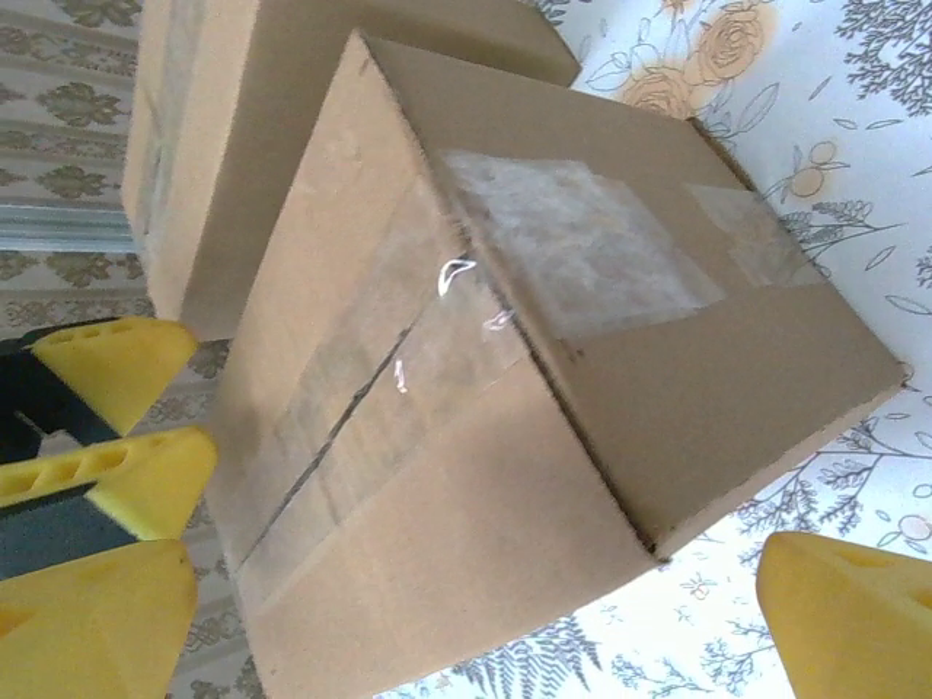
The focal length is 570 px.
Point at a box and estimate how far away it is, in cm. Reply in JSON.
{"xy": [513, 372], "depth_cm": 10.3}
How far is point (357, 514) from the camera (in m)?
0.16
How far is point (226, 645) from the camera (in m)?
0.70
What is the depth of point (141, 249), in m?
0.35
